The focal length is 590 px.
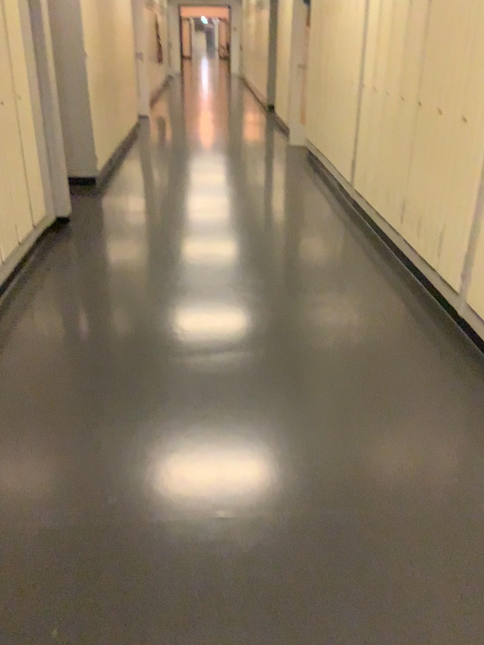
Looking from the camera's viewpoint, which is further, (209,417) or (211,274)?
(211,274)

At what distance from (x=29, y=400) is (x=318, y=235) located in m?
2.57

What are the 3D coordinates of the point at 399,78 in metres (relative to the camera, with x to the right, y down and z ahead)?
(0.95, -1.46, 3.56)

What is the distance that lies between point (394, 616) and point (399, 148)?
9.24 feet

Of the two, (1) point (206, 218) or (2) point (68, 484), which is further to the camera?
(1) point (206, 218)

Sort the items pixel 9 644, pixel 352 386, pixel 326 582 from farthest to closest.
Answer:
pixel 352 386 > pixel 326 582 > pixel 9 644

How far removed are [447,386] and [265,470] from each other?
940 mm

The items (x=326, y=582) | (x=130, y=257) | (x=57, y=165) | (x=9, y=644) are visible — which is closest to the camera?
(x=9, y=644)

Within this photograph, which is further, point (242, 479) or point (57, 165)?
point (57, 165)

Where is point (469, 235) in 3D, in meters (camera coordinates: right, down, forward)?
(1.03, -0.39, 2.67)

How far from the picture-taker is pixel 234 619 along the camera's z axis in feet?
4.87

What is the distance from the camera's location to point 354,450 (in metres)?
2.09

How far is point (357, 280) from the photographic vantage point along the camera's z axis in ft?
11.6

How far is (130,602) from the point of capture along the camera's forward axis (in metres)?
1.53

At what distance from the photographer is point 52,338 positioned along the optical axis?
283 cm

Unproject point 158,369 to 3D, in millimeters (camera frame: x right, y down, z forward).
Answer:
(-361, 205, 2579)

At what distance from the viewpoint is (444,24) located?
291cm

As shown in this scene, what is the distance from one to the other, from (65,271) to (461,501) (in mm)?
2612

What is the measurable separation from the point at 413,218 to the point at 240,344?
1.37 m

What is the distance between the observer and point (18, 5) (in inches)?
137

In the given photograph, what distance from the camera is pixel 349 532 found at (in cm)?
175

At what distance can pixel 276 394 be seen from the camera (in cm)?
241

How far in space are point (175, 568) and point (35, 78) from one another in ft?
11.2
